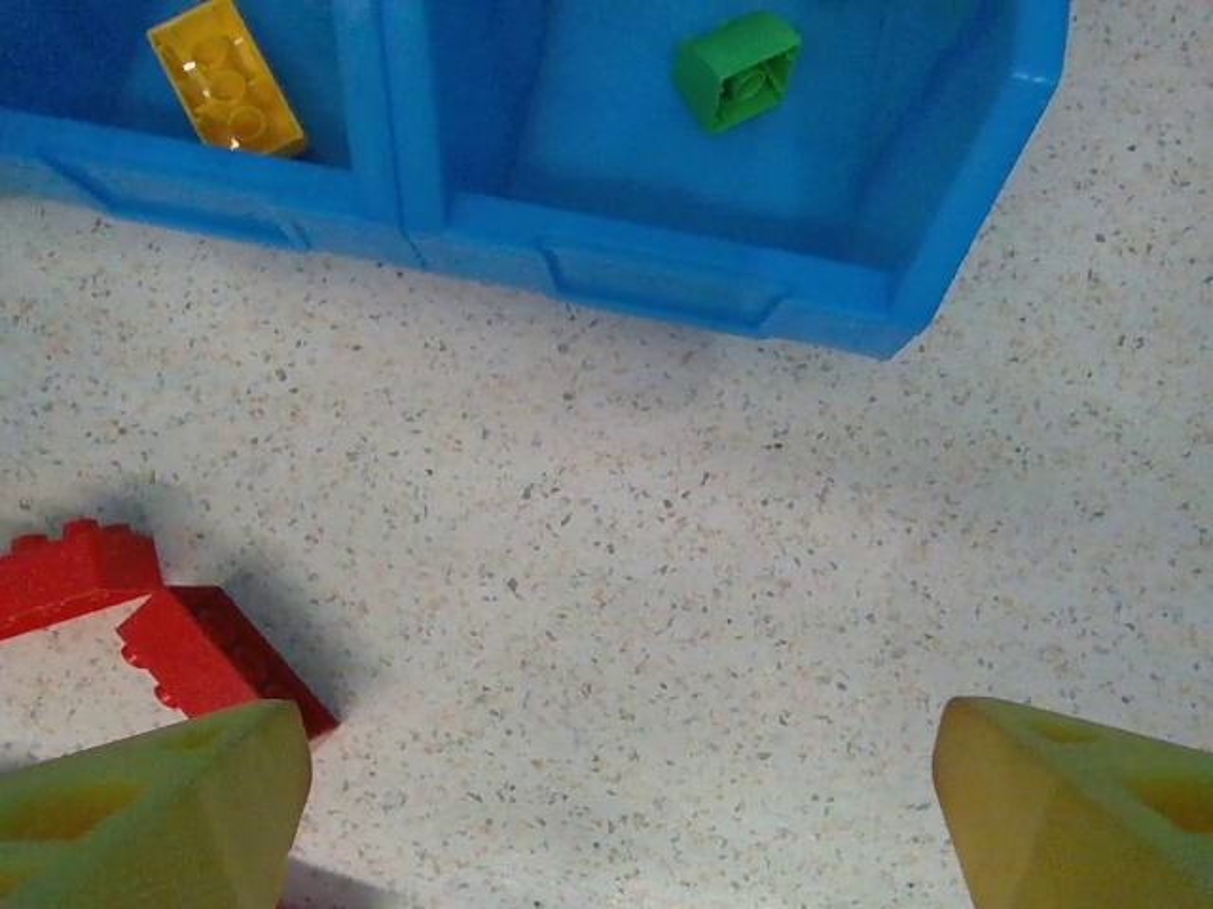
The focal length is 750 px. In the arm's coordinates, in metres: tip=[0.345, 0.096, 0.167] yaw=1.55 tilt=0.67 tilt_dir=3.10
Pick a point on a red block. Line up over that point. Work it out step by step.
Red block: at (95, 569)
Going straight down, the gripper lands at: (612, 666)
Error right in the picture ≈ -0.155 m
Error up in the picture ≈ 0.030 m
Picture right, in the arm's axes = (cos(yaw), sin(yaw)) = (cos(1.55), sin(1.55)) = (0.021, 1.000)
Picture up, in the arm's axes = (-sin(yaw), cos(yaw)) = (-1.000, 0.021)
Move = error right × picture right + error up × picture up = -0.155 × (0.021, 1.000) + 0.030 × (-1.000, 0.021) = (-0.033, -0.154) m
Goal = tip + move = (0.345, 0.096) + (-0.033, -0.154) = (0.312, -0.058) m
Distance to move = √((-0.033)² + (-0.154)²) = 0.157 m
Lined up before moving (within 0.02 m)? 0.157 ≥ 0.02, so no
